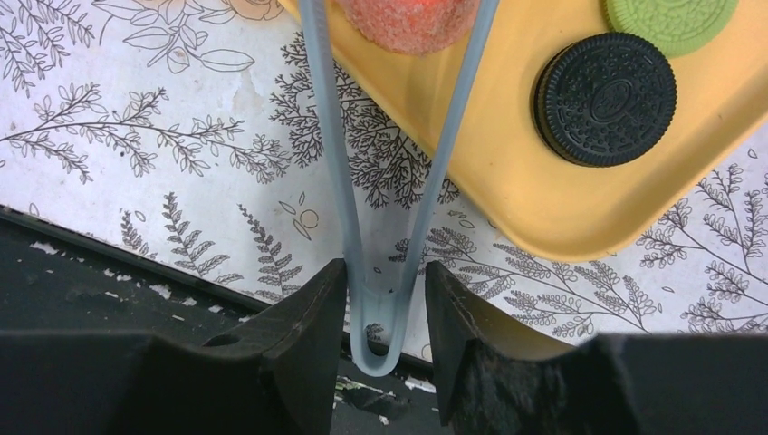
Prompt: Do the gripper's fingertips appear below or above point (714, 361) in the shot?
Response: Above.

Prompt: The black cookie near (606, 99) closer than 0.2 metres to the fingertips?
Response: Yes.

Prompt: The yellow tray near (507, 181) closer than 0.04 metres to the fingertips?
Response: No.

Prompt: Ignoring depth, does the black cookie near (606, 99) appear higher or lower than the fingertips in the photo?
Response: Higher.

